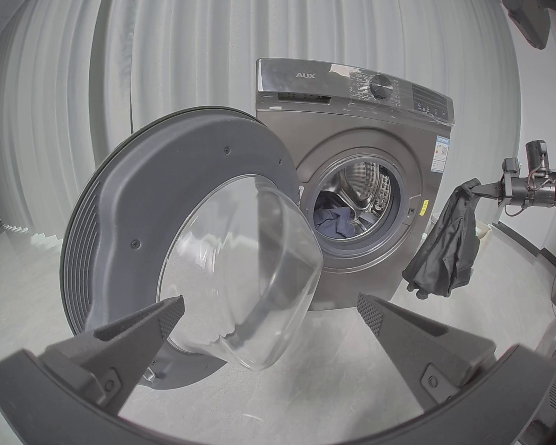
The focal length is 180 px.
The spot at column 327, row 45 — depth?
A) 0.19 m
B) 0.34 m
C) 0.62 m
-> C) 0.62 m
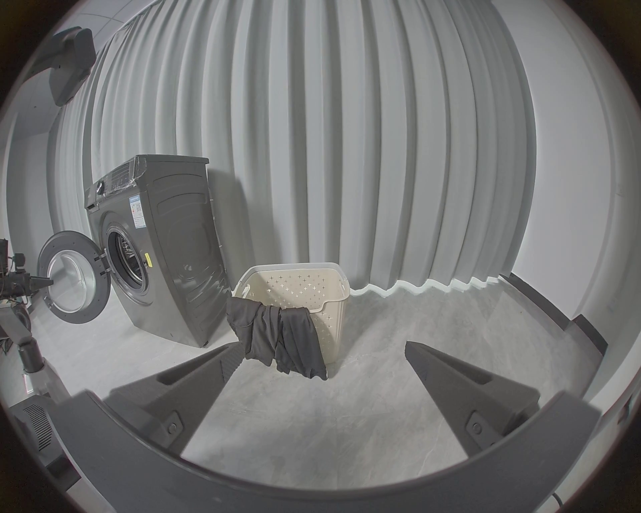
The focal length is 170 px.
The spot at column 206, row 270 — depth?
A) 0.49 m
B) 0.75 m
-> B) 0.75 m
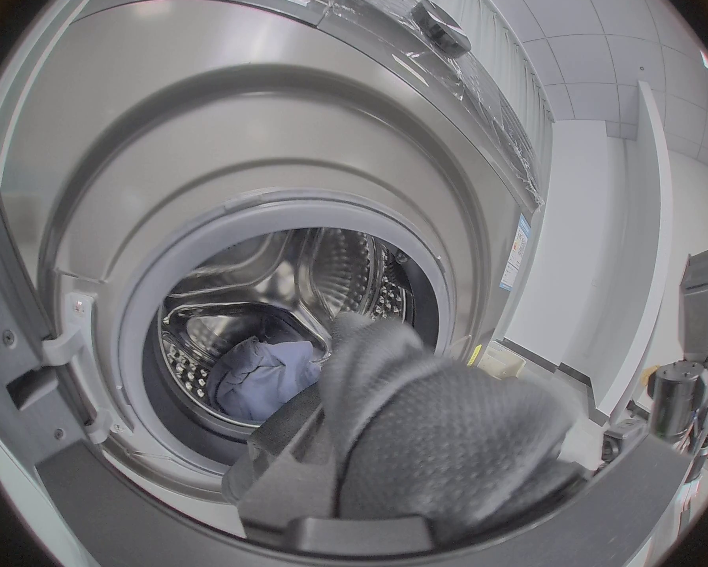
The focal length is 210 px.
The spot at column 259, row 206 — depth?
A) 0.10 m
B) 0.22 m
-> A) 0.10 m
